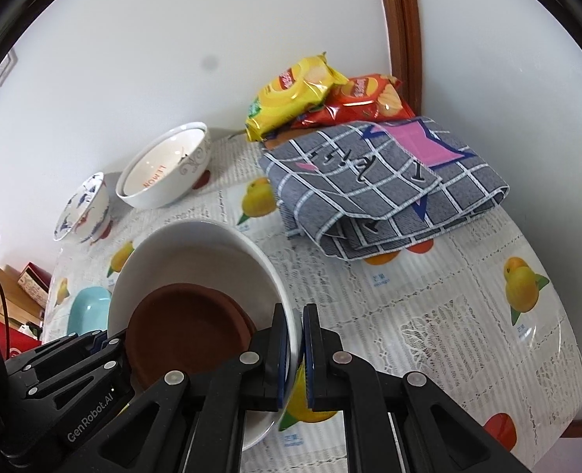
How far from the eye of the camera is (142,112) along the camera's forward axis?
14.77 inches

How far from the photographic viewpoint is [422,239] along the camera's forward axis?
223 millimetres

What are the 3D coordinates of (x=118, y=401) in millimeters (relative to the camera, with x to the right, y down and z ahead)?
(-81, 74, 70)

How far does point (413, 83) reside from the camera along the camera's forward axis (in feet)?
1.370

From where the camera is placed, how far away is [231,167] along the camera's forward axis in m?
0.382

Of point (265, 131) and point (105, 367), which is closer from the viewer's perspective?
point (105, 367)

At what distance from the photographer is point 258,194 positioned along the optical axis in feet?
1.050

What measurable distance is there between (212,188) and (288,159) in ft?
0.471

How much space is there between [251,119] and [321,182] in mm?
202

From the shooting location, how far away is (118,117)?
14.09 inches

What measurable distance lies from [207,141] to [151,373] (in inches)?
13.36

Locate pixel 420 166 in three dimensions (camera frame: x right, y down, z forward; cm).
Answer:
(15.1, -8.4, 24.6)

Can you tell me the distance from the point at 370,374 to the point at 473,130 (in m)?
0.485

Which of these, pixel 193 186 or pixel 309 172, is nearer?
pixel 309 172

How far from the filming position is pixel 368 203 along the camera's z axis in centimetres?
23.2

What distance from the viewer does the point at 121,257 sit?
32.1cm

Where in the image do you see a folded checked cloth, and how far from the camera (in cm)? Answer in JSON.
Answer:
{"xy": [377, 185], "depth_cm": 25.0}

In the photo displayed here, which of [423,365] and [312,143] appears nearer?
[423,365]
